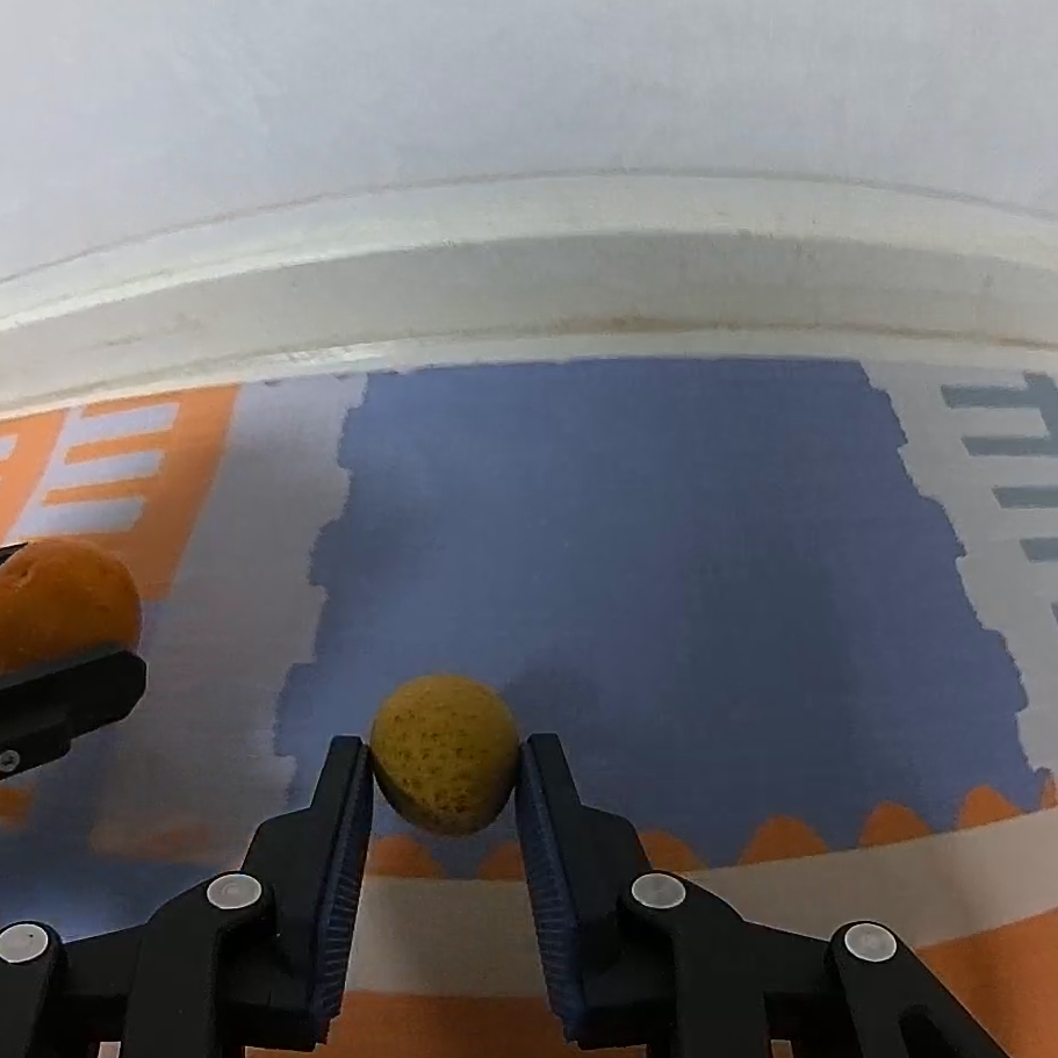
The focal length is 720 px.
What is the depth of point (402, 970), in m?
0.13
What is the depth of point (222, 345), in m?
0.28
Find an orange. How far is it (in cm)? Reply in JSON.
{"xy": [55, 599], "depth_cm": 13.6}
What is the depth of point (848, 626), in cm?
16.6
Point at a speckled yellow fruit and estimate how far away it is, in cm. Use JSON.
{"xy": [441, 741], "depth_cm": 10.8}
